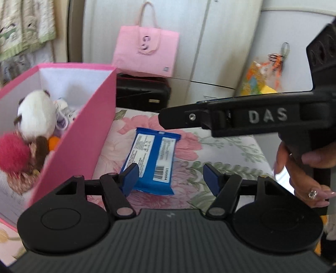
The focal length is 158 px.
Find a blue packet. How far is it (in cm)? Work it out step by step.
Position in the image: (151, 159)
Opposite edges: (127, 157), (172, 165)
Size in pixels = √((172 − 127)² + (165 − 157)²) = 46 px
Physical size ≈ 6.7 cm
Depth = focal length × physical size ÷ size in pixels = 158 × 6.7 ÷ 46 = 23.0 cm
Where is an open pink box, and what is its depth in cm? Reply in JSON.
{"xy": [84, 130], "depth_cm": 15.5}
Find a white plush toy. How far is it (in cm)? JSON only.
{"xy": [35, 115], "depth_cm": 15.0}
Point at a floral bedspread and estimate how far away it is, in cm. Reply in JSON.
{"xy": [220, 151], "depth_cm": 29.8}
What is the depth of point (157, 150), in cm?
23.7
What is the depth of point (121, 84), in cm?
73.7
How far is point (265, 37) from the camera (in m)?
0.687
